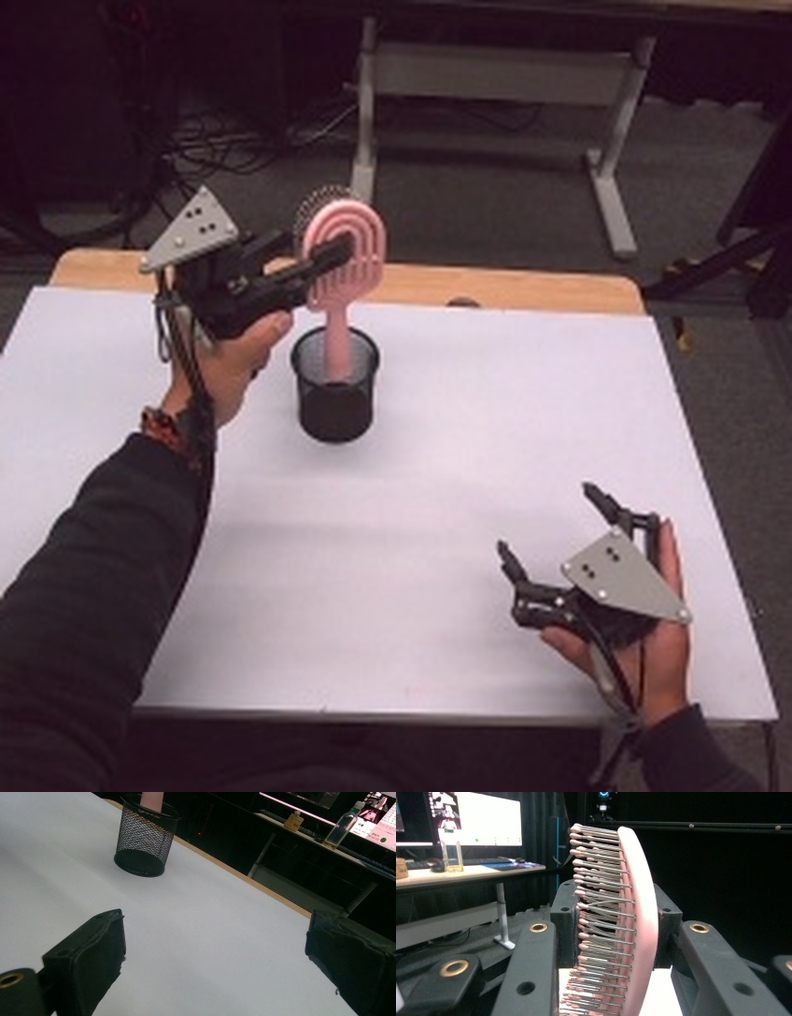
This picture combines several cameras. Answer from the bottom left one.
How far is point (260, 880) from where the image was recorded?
5.682 feet

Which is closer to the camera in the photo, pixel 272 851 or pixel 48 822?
pixel 48 822

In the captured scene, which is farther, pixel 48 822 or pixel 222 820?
pixel 222 820

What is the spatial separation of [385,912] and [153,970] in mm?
1857

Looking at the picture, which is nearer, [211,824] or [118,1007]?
[118,1007]

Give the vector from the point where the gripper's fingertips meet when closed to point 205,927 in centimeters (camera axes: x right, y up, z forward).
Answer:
(0.2, -2.5, 15.5)

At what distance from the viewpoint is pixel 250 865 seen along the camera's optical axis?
1702 mm

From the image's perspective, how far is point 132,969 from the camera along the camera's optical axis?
181mm

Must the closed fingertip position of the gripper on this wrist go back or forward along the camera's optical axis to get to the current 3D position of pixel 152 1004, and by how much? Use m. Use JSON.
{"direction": "forward", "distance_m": 0.049}

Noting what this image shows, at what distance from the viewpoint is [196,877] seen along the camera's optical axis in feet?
1.244

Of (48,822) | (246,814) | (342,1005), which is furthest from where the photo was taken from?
(246,814)

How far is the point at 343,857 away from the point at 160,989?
1.114 meters

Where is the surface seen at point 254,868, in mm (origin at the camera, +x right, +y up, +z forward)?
(471, 296, 1682)

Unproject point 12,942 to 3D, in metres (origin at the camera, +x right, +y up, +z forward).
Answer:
(-0.147, -0.031, 0.160)

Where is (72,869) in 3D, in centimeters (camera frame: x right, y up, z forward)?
(-16.4, 4.6, 26.5)

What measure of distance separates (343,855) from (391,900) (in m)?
0.742

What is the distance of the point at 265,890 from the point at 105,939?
481 mm

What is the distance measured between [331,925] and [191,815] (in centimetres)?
175.7

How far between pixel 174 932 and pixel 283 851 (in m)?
1.587

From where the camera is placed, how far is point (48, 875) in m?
0.238

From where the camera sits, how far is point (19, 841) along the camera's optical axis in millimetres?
270

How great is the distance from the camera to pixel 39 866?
24.5 cm

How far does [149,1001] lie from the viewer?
0.163 m

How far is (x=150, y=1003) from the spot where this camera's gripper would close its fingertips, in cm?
9.9

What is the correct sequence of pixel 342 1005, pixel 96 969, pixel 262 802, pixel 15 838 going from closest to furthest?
pixel 96 969 < pixel 342 1005 < pixel 15 838 < pixel 262 802

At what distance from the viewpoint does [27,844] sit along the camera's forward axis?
27.1cm

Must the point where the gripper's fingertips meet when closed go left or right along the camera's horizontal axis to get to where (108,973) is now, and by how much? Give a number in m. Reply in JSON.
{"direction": "left", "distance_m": 0.042}
